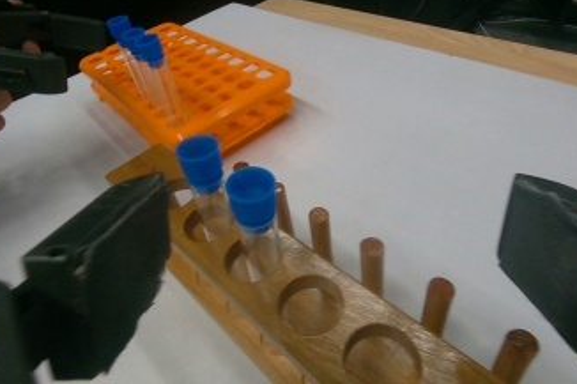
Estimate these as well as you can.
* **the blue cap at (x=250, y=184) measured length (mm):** 21
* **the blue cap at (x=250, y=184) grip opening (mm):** 14
